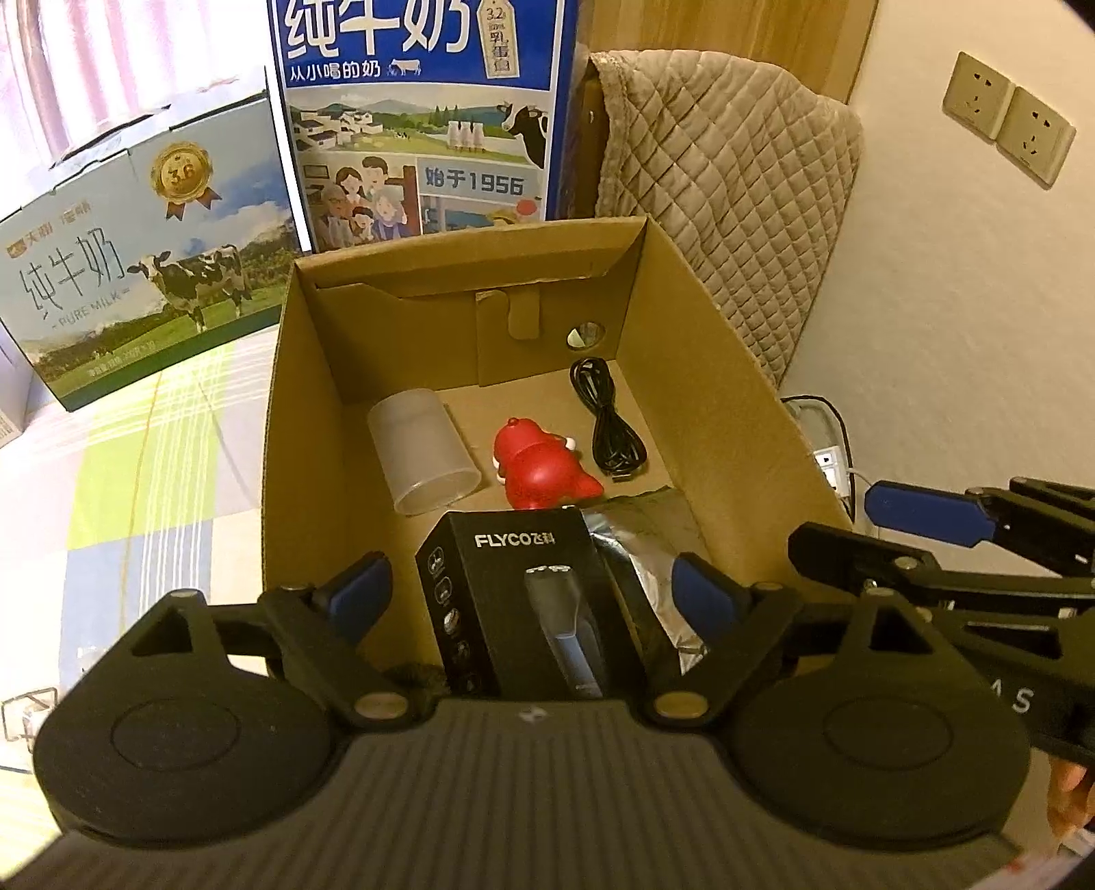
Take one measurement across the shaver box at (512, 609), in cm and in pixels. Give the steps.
True span ≈ 8.4 cm
Edges: (434, 630), (612, 584)
Span in the image = √((612 - 434)² + (630 - 584)²) = 184 px
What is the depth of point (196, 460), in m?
0.315
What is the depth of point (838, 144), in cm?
47.2
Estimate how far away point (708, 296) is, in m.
0.242
